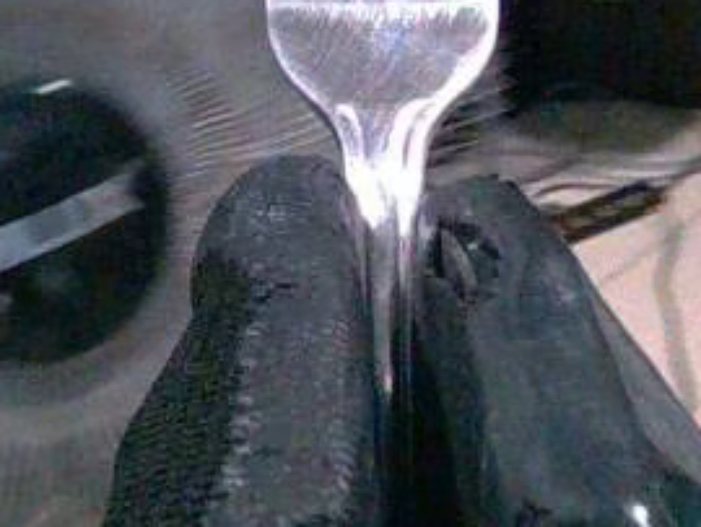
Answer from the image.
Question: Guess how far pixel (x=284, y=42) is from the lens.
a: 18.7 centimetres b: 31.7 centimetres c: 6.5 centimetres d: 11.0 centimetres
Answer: d

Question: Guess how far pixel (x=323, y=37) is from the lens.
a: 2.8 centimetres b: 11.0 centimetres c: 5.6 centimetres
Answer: b

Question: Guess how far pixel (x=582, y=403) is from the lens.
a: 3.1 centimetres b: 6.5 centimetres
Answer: b

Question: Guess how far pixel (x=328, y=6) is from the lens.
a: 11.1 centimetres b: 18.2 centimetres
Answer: a

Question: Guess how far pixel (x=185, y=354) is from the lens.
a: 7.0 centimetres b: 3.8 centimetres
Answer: a

